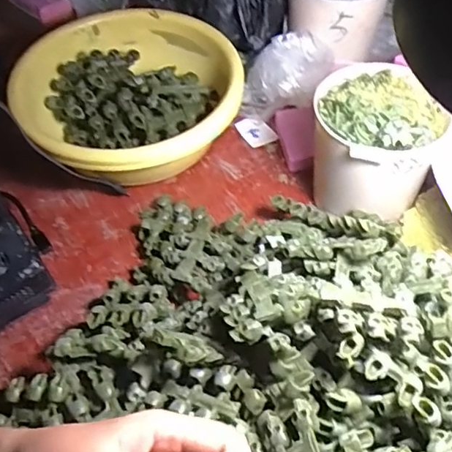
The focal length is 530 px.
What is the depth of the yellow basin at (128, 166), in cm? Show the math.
Edges: (6, 96), (243, 96)
Real span: about 25.0 cm
Span in pixels = 243 - 6 = 237 px
Distance from the camera = focal length * real span / span in pixels = 530 * 25.0 / 237 = 55.9 cm
